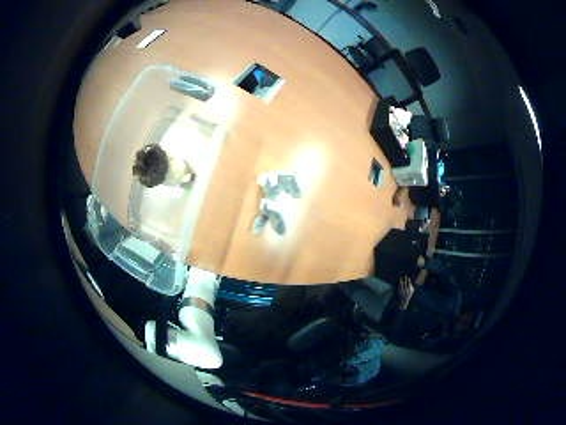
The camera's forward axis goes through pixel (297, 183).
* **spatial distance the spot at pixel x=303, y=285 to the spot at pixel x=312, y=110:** 174 cm
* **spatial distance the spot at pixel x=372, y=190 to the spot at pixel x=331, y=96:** 56 cm
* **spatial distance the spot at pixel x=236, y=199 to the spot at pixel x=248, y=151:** 15 cm
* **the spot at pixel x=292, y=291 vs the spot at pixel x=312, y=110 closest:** the spot at pixel x=312, y=110
